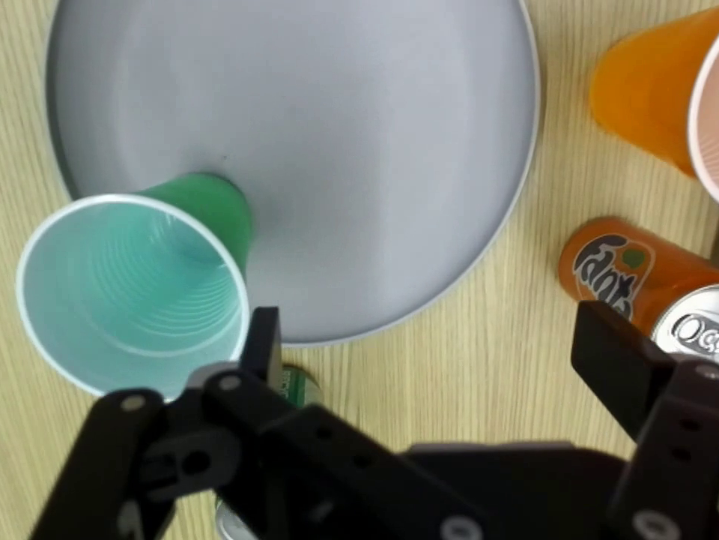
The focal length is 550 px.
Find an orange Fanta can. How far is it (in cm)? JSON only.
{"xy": [619, 266], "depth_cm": 27.6}
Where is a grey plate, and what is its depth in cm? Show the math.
Pixel: (320, 135)
Endpoints: (61, 172), (526, 172)
Size in the image = 526 - 61 = 465 px
Actual size ~ 26.7 cm
Depth = focal length * actual size / size in the image = 550 * 26.7 / 465 = 31.6 cm
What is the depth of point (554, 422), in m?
0.376
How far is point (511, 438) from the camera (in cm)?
38.1
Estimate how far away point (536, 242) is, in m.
0.335
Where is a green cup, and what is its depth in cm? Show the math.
Pixel: (133, 292)
Endpoints: (17, 292), (244, 299)
Size in the image = sqrt((244 - 17)**2 + (299 - 292)**2) = 227 px
Actual size ~ 10.3 cm
Depth = focal length * actual size / size in the image = 550 * 10.3 / 227 = 25.0 cm
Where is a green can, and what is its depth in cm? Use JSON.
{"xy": [294, 385], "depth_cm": 34.1}
